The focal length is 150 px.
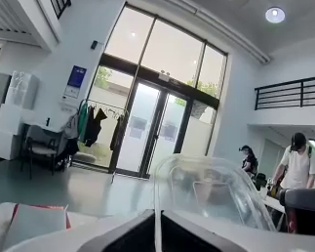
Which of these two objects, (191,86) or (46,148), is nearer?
(46,148)

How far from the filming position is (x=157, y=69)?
3660 mm

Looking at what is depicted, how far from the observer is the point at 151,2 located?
3.300m

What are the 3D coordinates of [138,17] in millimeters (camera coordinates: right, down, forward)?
(-480, -2903, 3513)

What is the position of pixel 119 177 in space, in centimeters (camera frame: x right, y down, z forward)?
(-86.3, 115.5, 314.7)

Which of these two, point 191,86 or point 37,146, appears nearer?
point 37,146

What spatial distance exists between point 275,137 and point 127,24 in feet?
20.008

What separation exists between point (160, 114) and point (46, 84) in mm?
2652

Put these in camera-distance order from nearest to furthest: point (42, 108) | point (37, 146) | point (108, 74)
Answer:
point (37, 146), point (42, 108), point (108, 74)

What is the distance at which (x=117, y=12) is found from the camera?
3.097m

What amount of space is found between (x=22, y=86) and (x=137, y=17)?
321.5 cm

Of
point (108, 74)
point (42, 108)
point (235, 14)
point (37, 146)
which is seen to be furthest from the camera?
point (235, 14)

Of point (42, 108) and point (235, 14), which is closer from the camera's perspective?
point (42, 108)

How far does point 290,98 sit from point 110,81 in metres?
4.667

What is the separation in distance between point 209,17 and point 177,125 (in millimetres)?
3105

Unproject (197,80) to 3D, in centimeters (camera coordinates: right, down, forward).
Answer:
(111.4, -127.9, 400.8)

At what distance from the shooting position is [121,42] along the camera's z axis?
11.042 ft

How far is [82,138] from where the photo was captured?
2.569 metres

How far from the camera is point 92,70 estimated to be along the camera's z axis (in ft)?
9.567

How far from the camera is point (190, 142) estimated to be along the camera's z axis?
12.962 ft

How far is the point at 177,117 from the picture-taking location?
3.873 meters

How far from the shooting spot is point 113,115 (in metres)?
3.188

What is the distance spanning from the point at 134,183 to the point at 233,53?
15.334 feet
